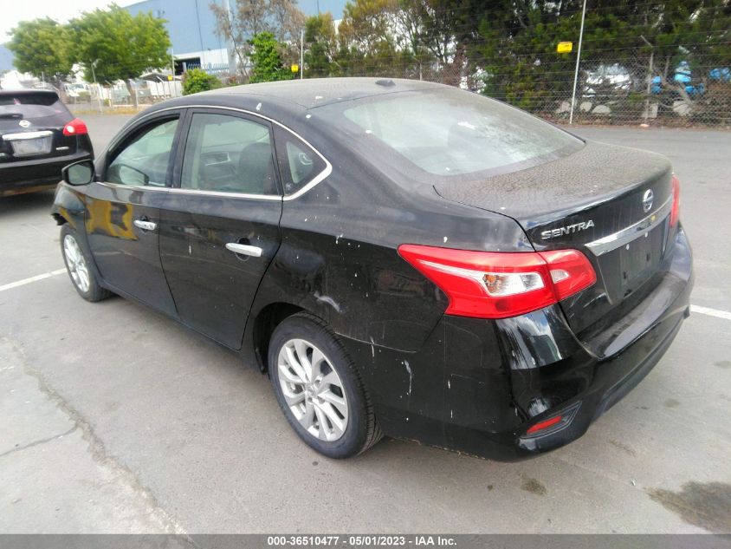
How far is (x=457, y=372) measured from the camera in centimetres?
201

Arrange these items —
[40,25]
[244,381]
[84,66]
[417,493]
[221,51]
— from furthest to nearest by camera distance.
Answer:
[221,51] > [40,25] > [84,66] > [244,381] > [417,493]

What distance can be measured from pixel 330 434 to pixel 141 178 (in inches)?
81.2

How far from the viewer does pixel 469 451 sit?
2136 millimetres

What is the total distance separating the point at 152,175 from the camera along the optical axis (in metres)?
3.47

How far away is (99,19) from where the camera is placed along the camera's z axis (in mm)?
27901

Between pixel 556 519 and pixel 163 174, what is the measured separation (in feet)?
8.92

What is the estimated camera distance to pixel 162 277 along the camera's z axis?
3440 millimetres

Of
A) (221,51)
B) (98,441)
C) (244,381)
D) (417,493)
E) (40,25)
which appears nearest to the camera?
(417,493)

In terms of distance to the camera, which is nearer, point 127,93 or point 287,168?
point 287,168

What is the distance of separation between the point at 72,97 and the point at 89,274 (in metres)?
36.6

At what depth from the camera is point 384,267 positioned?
2.11m

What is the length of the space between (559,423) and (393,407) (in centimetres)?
62

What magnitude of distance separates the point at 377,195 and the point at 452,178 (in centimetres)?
34

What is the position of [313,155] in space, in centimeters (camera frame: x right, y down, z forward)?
(-23, -51, 247)

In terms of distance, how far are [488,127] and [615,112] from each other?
1191cm

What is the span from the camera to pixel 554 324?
6.42ft

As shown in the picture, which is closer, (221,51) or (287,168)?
(287,168)

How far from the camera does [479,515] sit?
2324 mm

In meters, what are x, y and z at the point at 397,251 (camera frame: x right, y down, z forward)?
(0.12, -0.08, 2.06)

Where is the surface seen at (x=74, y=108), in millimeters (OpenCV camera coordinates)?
(-15732, -8927, 30777)

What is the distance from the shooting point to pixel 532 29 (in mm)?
13919

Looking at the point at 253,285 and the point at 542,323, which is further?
the point at 253,285
